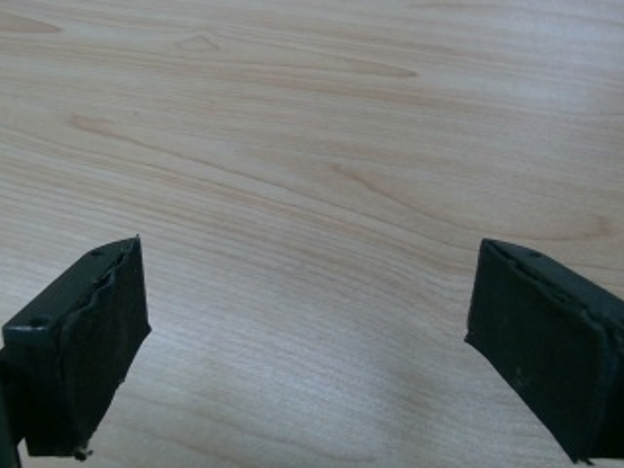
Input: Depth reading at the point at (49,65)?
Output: 19.1cm.
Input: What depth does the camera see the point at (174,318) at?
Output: 13.8cm.
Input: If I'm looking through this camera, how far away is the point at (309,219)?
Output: 15.7cm.
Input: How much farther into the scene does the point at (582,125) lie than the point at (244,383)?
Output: 5.3cm.
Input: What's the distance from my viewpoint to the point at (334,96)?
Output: 18.5cm.
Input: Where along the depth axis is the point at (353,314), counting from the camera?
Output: 14.1cm.
